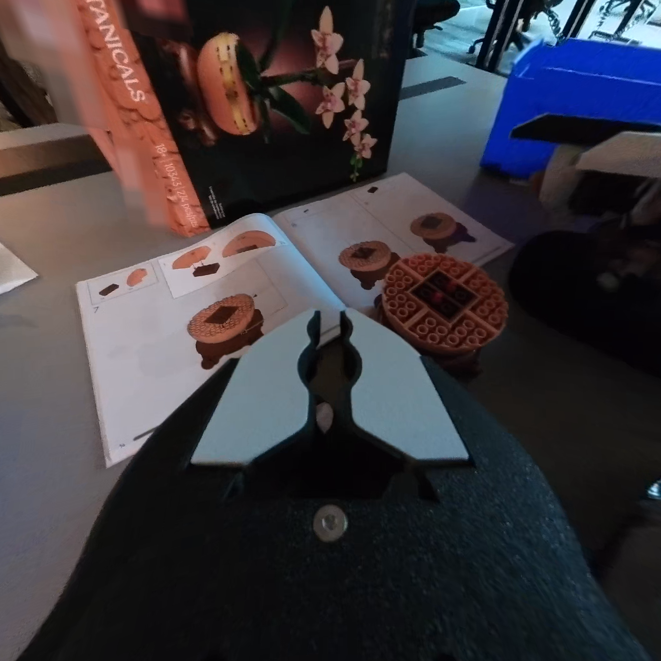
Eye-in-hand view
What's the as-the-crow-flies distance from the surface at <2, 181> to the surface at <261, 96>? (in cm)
about 36.0 cm
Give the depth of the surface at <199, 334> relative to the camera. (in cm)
about 22.4 cm
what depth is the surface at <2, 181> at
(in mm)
about 340 mm
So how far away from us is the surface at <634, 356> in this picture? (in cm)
about 21.1 cm
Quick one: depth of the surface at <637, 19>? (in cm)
about 314.8 cm
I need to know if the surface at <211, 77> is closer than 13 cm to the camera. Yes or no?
no
